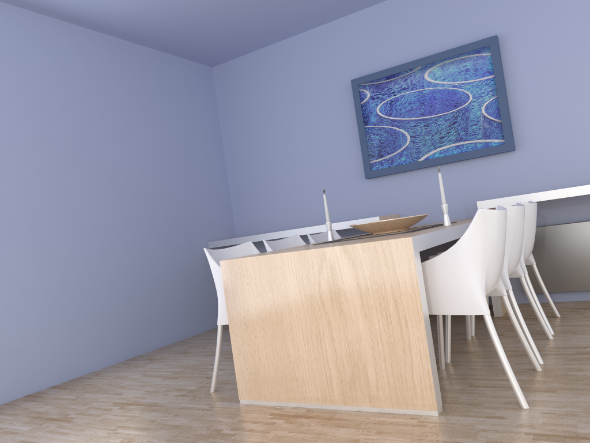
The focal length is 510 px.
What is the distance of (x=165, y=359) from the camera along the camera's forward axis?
12.6 ft

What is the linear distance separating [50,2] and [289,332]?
3011mm

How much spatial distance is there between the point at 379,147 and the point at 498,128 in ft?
3.24

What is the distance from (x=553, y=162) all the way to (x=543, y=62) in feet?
2.51

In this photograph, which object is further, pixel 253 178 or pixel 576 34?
pixel 253 178

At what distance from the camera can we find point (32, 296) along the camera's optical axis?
3.48m

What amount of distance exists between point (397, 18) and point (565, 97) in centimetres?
153

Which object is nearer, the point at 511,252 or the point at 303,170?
the point at 511,252

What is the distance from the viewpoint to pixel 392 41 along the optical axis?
4.45 meters

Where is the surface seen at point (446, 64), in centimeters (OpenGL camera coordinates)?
(124, 127, -416)

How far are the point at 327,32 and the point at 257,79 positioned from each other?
87 centimetres

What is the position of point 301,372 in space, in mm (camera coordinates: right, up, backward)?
(30, -693, -2351)

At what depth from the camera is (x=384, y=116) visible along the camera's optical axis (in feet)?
14.6

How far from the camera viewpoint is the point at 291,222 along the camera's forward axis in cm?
509

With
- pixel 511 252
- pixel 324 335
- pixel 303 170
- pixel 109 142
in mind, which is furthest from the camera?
pixel 303 170

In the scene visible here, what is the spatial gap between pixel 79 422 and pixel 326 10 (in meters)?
3.70

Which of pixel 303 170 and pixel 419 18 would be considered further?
pixel 303 170

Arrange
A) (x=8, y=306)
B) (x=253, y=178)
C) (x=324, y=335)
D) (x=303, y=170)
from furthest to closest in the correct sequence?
(x=253, y=178)
(x=303, y=170)
(x=8, y=306)
(x=324, y=335)

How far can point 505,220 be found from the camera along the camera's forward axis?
2212mm

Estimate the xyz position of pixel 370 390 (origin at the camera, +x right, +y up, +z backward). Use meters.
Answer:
(0.32, -0.72, -2.18)

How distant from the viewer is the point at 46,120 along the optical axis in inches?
148

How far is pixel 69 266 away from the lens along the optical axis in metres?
3.74

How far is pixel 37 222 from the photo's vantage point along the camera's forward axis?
3.58 metres
